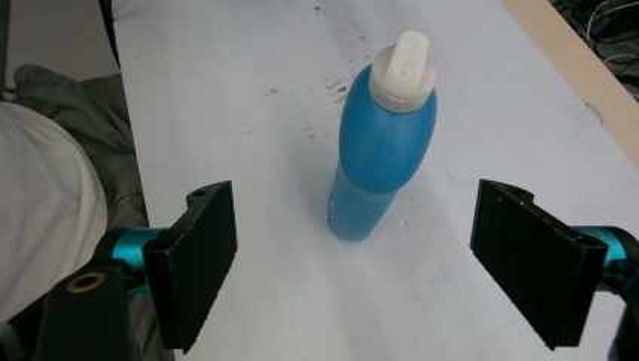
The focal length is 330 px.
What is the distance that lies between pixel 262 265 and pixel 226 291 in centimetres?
3.9

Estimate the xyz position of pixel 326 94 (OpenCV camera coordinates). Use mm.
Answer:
(9, -102, 382)

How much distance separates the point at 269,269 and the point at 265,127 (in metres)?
0.155

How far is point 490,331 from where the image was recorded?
29.0cm

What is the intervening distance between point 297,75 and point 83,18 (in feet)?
4.409

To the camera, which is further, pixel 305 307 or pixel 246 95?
pixel 246 95

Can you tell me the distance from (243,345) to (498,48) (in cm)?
44.7

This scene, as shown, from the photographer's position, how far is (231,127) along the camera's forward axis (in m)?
0.364

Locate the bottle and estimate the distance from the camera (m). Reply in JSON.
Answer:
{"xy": [380, 151], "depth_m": 0.171}

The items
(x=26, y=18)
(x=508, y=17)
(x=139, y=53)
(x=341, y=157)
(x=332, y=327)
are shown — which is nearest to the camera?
(x=341, y=157)

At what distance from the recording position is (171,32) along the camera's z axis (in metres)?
0.414

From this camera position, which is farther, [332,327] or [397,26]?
[397,26]

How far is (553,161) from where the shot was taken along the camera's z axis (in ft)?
1.160

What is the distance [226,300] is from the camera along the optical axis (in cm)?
29.6

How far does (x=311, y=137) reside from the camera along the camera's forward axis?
14.14 inches

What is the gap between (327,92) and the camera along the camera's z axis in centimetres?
38.3

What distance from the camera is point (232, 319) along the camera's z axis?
0.949 feet

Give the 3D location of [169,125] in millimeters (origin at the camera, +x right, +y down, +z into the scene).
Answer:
(-166, -62, 363)
